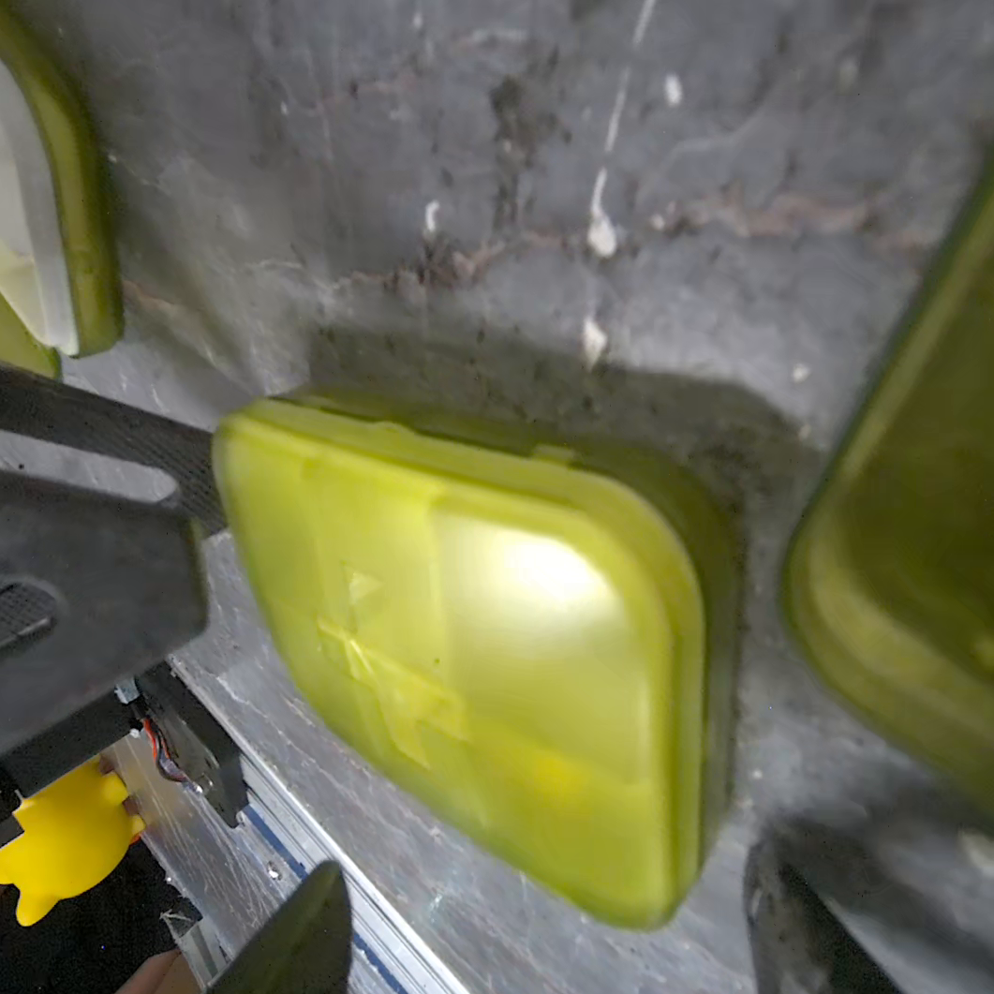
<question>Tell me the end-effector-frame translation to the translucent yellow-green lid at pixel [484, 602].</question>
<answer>Left: 1.1 centimetres, then up: 4.3 centimetres, then forward: 0.8 centimetres</answer>
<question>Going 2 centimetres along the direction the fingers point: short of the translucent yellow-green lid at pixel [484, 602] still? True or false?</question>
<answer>False</answer>
